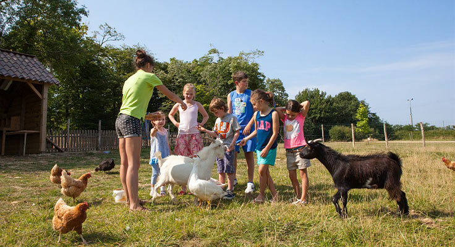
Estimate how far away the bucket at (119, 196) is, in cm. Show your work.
Opposite edges: (112, 196), (125, 196)
Actual span ~ 20.4 cm
Span in the image = 125 - 112 = 13 px
Focal length ~ 270 px
Distance = focal length * actual span / span in the image = 270 * 20.4 / 13 = 423.7 cm
